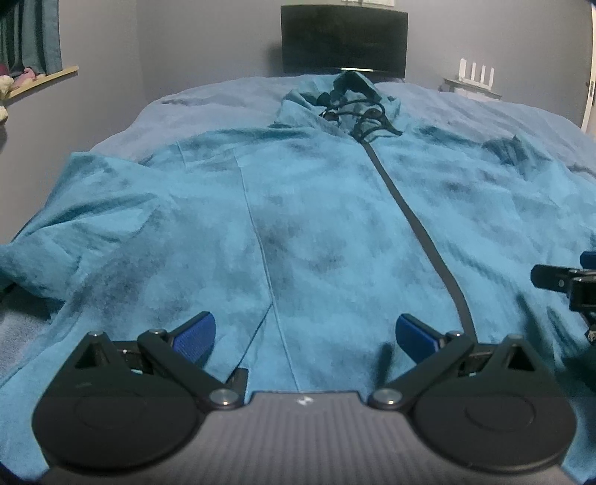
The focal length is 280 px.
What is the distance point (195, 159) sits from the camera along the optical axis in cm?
37.6

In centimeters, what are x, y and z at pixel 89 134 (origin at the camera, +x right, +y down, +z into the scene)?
(-136.8, -73.9, 130.1)

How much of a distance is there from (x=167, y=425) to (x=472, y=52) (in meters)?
2.51

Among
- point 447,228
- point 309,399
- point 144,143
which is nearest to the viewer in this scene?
point 309,399

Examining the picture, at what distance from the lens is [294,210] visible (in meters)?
0.29

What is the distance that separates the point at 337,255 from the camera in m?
0.25

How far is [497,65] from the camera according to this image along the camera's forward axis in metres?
1.47

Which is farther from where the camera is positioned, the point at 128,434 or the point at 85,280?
the point at 85,280

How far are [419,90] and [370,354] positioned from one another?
38.75 inches

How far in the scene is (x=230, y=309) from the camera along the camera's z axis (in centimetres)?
19.5

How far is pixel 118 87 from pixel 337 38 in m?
1.58

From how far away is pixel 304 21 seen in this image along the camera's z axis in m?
1.35

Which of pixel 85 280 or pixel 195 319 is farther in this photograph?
pixel 85 280

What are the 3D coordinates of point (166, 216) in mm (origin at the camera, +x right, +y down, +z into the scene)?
(-131, -32, 249)

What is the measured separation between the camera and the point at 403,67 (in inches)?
60.04

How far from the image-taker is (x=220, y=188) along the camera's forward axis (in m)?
0.29

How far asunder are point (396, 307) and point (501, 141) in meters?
0.46
